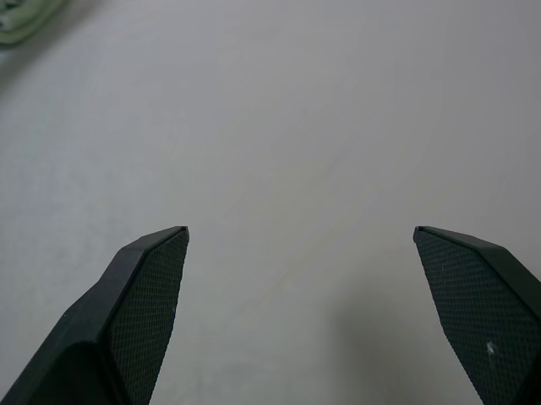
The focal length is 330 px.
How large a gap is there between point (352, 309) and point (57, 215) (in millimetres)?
171

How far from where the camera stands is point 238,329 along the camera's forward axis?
135 millimetres

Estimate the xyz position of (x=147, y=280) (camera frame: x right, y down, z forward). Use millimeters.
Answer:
(-25, 17, 71)

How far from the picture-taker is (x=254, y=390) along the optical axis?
123mm

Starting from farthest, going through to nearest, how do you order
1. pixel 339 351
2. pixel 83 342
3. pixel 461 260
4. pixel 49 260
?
pixel 49 260 > pixel 339 351 > pixel 461 260 > pixel 83 342

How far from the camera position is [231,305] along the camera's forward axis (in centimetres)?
14.1

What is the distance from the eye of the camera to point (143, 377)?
0.067m

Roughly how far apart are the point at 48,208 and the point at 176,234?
0.489 feet

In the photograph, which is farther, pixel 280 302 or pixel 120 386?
pixel 280 302

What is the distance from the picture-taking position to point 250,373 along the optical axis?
126 millimetres

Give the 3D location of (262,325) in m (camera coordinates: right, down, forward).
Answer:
(-0.001, 0.050, 0.134)

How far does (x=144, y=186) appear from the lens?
19.0 cm

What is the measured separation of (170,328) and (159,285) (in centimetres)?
1.3

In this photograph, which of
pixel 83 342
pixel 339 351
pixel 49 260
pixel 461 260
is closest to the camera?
pixel 83 342

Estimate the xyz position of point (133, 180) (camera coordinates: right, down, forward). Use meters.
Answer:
(-0.078, -0.013, 0.195)

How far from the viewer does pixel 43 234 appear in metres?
0.186

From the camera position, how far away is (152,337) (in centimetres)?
7.1

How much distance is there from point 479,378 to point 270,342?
3.00 inches

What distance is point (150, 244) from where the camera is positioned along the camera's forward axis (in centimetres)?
7.8

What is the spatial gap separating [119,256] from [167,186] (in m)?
0.119
